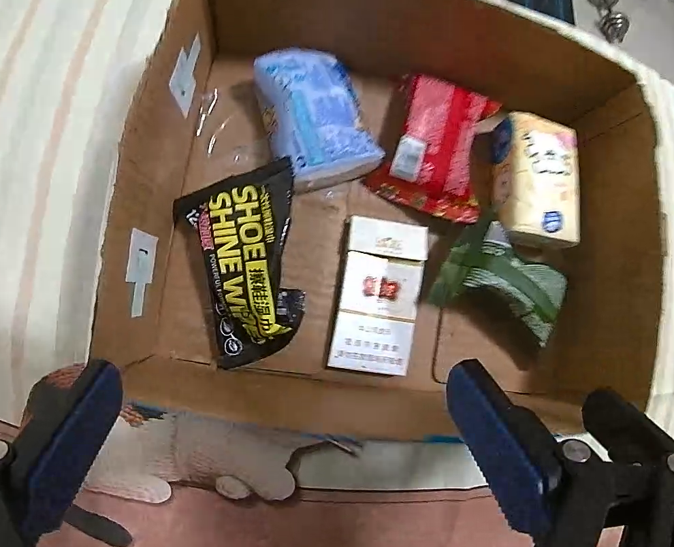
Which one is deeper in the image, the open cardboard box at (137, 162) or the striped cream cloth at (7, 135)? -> striped cream cloth
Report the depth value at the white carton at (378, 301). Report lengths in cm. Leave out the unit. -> 29.3
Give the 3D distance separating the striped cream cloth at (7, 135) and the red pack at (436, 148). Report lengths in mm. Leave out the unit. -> 357
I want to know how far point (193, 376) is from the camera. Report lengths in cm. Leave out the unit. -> 23.6
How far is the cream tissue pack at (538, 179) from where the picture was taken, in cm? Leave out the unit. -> 27.7
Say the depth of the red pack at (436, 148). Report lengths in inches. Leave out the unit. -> 11.2
